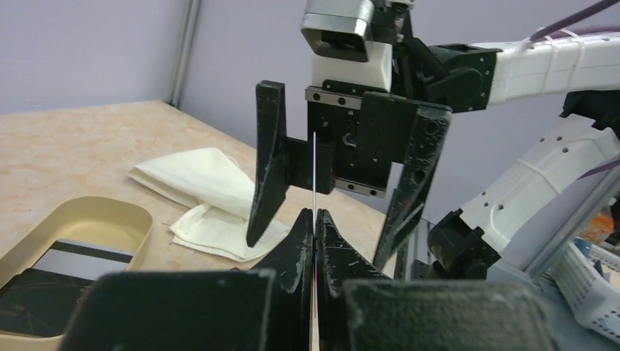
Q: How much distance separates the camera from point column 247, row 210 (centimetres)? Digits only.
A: 48.6
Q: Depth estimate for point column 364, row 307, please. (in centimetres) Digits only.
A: 3.1
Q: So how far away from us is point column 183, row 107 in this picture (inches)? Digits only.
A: 36.2
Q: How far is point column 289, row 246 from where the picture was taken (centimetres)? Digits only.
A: 9.7
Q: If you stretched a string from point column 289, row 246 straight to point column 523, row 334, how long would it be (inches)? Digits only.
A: 2.9
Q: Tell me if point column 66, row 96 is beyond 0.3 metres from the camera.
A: yes
